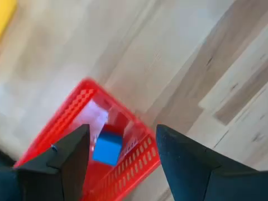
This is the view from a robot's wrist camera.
Q1. Can I get the width of the blue block seen at (x=108, y=148) (mm)? A rough figure will do.
A1. 30

Q2. camera to the blue block seen at (x=108, y=148) distance pls
Report lengths in mm. A rough figure will do.
A2. 215

